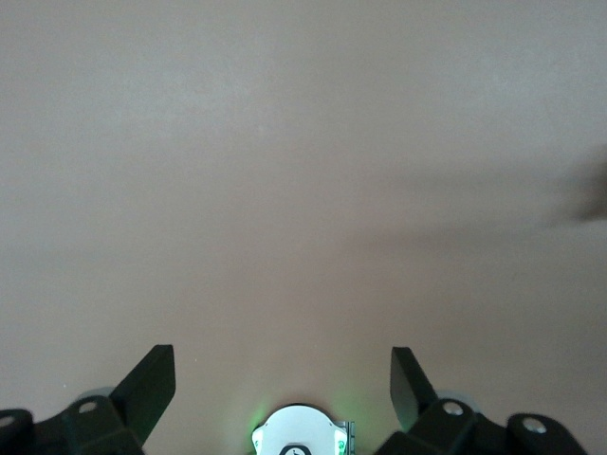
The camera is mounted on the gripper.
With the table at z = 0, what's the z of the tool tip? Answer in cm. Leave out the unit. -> 45.0
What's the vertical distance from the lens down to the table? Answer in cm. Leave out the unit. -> 59.4
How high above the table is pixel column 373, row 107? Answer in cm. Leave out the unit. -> 0.0
